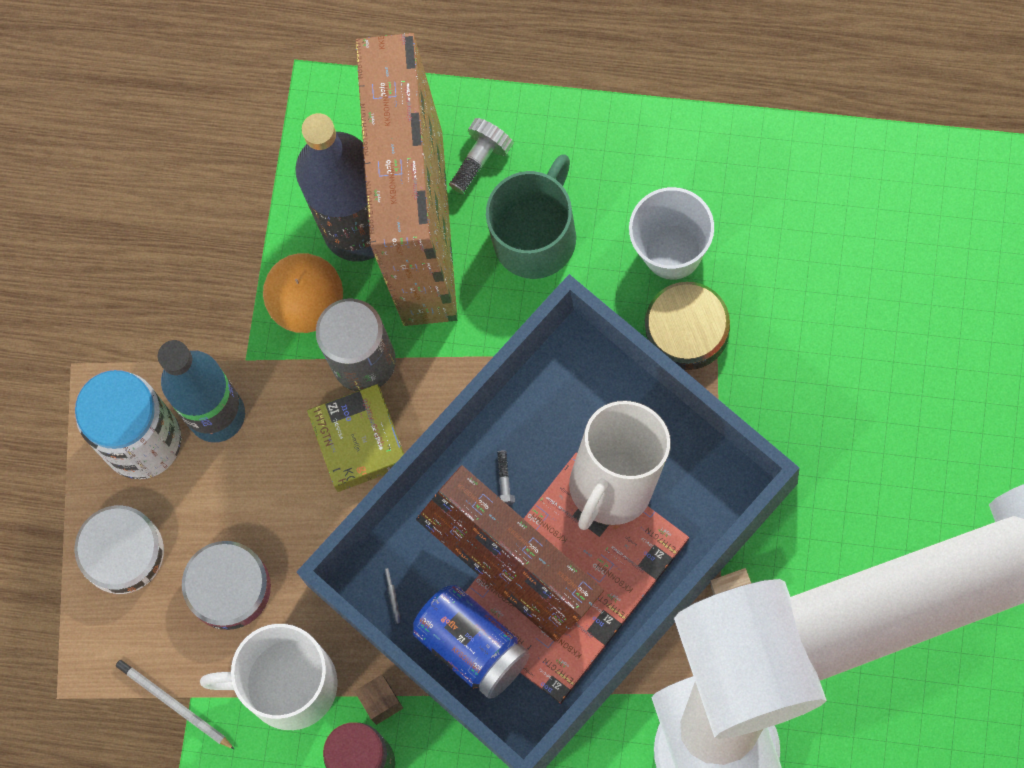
1. From where this photo was taken, how far away is the box at (356,437), in m?
2.84 metres
2. What distance is there between the box at (356,437) and the plug at (393,599), in m?
0.17 metres
3. Give me the depth of the jar at (470,641). (in m)
2.73 metres
4. distance from camera to the plug at (393,599), in m?
2.82 metres
5. What's the distance from my viewpoint to the mug at (618,463), in m?
2.83 metres
